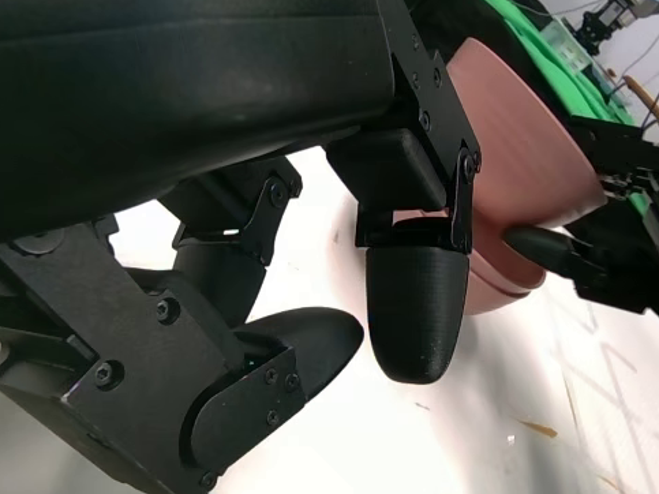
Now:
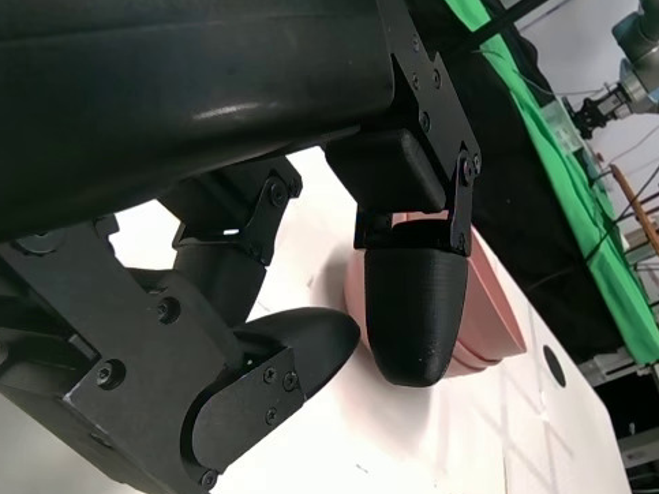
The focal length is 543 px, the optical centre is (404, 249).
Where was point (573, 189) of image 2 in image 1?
[588, 107]
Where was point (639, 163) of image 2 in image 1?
[652, 69]
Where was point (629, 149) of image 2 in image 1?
[640, 57]
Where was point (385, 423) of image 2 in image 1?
hidden
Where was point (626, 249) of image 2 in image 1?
hidden
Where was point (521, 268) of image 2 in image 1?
hidden
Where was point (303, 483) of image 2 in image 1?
[363, 427]
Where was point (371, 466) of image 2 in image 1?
[429, 402]
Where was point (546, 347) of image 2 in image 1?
hidden
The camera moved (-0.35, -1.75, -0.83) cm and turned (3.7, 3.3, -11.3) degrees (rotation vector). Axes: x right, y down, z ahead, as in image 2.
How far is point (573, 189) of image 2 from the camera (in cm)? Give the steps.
Same point in image 1: (588, 107)
Lens distortion: small
Without the rotation = (588, 107) rotated by (-3.7, -3.3, 11.3) degrees = (572, 180)
Disparity in y = 180 - 189 = -9 px, too small to triangulate
Depth ~ 108.6 cm
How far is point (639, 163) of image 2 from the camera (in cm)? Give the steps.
Same point in image 1: (652, 69)
Lens distortion: small
Without the rotation = (652, 69) rotated by (-3.7, -3.3, 11.3) degrees = (637, 157)
Disparity in y = 157 - 163 = -6 px, too small to triangulate
Depth ~ 226.8 cm
